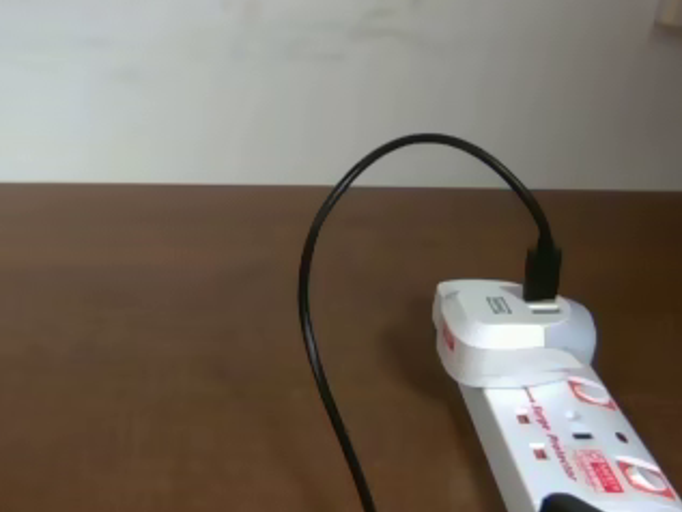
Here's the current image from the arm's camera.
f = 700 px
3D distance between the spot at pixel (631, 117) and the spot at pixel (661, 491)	0.419 meters
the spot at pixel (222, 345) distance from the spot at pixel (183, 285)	0.075 meters
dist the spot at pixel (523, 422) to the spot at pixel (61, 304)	0.285 meters
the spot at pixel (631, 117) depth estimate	0.659 meters
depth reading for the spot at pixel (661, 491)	0.318 meters
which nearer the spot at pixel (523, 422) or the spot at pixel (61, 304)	the spot at pixel (523, 422)
